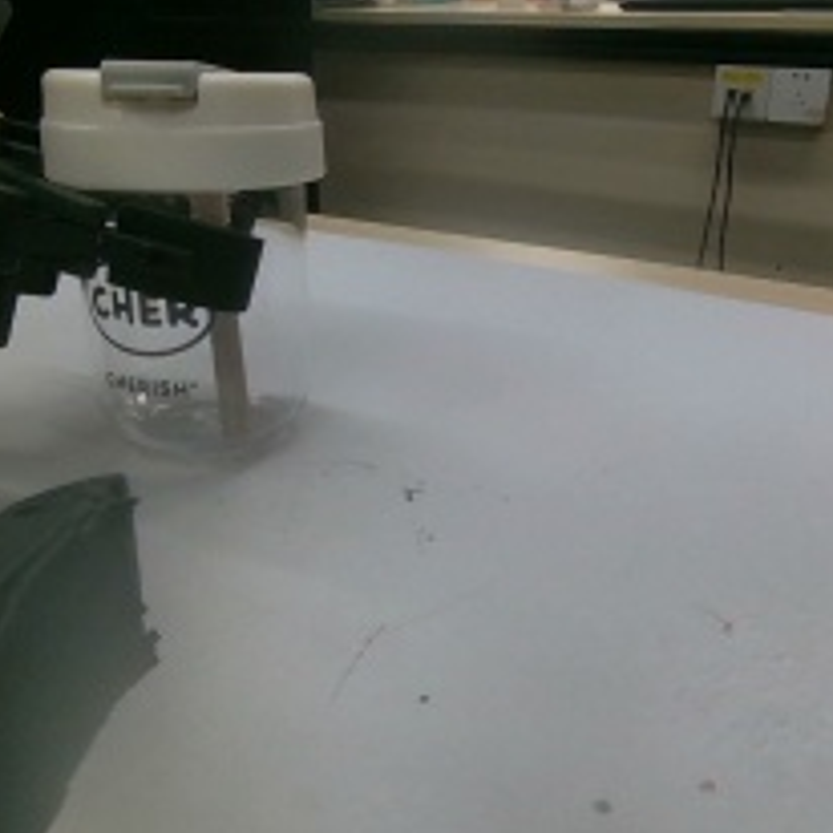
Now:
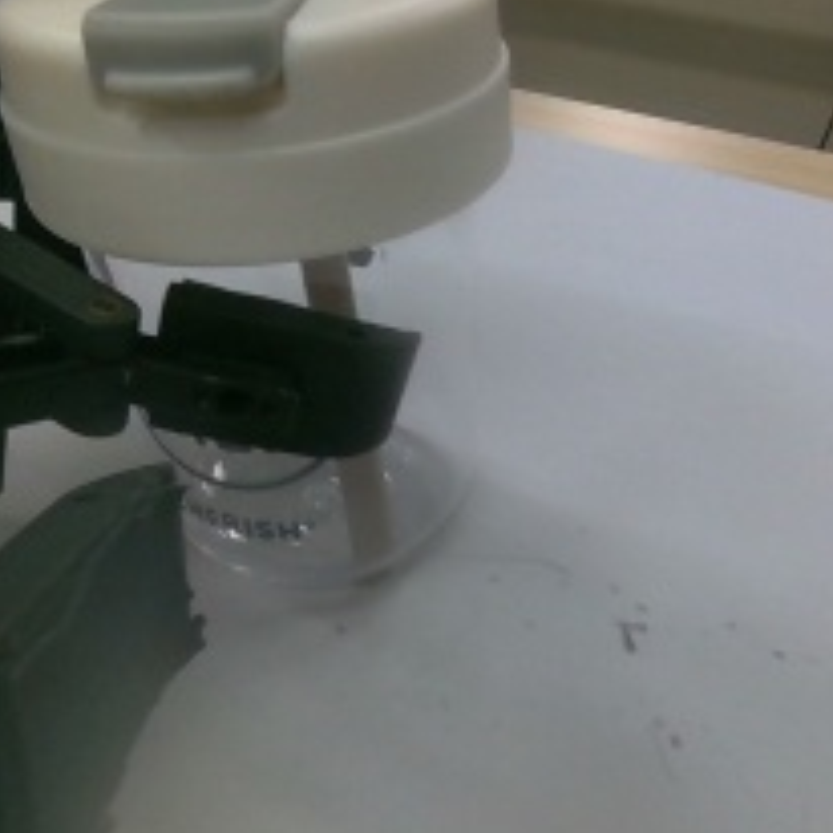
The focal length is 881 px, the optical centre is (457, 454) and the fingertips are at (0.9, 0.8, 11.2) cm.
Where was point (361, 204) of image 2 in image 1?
[233, 168]
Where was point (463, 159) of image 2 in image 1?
[289, 155]
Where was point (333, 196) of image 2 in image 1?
[218, 161]
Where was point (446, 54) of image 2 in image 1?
[282, 101]
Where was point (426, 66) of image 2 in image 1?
[270, 104]
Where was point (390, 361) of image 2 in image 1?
[247, 249]
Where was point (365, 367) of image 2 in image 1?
[232, 249]
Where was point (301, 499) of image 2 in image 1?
[189, 363]
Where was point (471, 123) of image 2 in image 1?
[296, 138]
